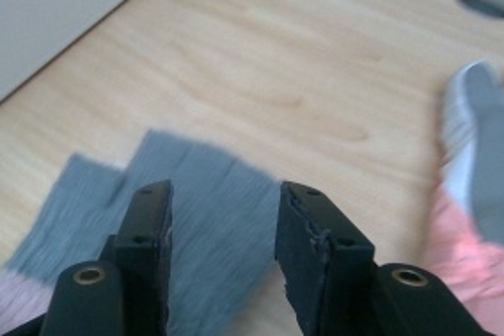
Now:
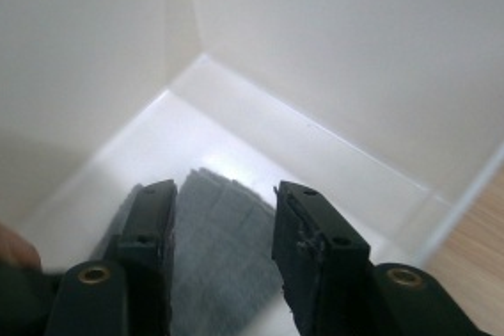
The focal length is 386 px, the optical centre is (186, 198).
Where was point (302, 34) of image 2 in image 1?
out of view
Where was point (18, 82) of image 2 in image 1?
out of view
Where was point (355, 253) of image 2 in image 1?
on the gripper
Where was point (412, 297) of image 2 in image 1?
on the gripper
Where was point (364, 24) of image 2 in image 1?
out of view
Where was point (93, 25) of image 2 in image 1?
out of view
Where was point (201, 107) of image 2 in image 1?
out of view
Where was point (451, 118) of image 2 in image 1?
out of view
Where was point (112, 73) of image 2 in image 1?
out of view
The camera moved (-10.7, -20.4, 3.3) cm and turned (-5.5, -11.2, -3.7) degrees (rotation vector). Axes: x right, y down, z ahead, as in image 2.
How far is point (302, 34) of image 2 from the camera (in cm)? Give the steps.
Same point in image 1: out of view, so can't triangulate
Depth by eye ≈ 22.6 cm
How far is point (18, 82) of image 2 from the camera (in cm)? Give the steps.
Same point in image 1: out of view, so can't triangulate
Depth by eye ≈ 21.8 cm
